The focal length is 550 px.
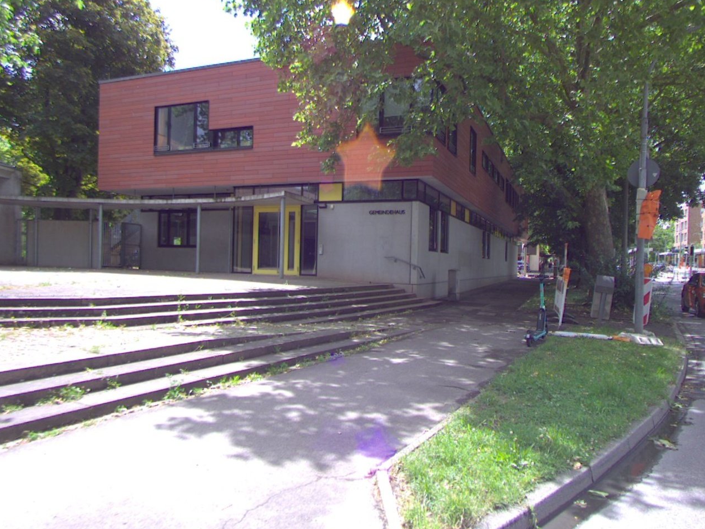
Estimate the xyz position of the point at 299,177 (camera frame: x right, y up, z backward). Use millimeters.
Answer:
(-1852, 2925, -19223)

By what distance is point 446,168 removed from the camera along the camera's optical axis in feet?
63.0

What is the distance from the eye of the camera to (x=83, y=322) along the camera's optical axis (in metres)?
7.56

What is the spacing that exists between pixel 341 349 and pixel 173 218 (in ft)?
66.3

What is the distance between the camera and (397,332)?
1028 centimetres

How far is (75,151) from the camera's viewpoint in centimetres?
2370

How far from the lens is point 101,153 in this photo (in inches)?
889

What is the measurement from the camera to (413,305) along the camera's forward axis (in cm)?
1554

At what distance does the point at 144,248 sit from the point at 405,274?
1268 centimetres

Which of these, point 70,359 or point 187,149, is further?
point 187,149

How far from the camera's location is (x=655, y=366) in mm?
7632

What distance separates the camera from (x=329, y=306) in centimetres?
1293

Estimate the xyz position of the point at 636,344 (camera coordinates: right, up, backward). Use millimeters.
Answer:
(4767, -1286, -9497)

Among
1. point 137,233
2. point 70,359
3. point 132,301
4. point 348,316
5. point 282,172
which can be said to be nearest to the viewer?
point 70,359

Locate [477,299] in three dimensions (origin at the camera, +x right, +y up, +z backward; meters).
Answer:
(4.61, -1.25, -20.67)

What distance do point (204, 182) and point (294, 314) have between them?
37.3 feet

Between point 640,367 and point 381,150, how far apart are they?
724cm

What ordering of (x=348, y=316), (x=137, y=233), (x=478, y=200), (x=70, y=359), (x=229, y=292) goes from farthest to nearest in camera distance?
(x=478, y=200) > (x=137, y=233) > (x=348, y=316) > (x=229, y=292) > (x=70, y=359)

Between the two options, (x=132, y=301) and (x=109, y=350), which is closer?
(x=109, y=350)

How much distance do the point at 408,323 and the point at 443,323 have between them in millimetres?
870

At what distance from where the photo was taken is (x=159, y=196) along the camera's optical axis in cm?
2509

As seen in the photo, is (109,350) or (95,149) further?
(95,149)

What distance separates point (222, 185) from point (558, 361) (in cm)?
1612
